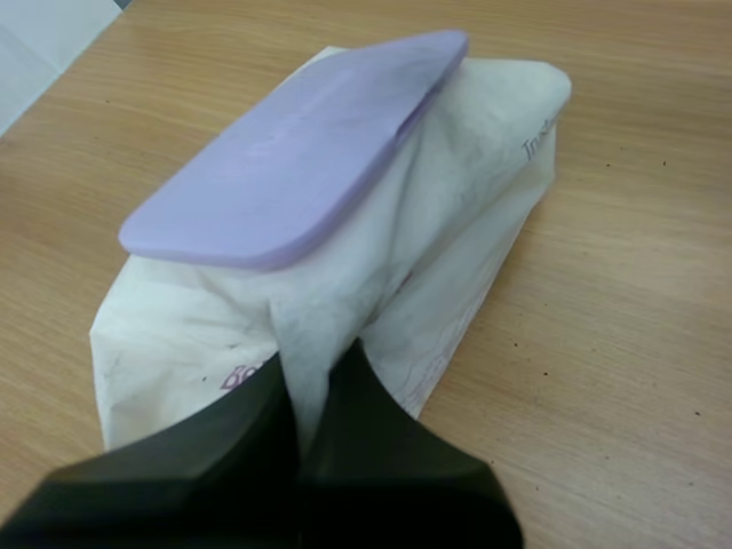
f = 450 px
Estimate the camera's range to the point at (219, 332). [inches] 5.0 inches
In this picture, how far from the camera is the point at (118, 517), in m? 0.045 meters
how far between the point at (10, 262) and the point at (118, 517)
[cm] 27.4 centimeters
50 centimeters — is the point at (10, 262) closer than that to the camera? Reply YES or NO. YES
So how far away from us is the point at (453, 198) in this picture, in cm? 12.9 centimeters
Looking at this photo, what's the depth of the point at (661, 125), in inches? 8.6 inches
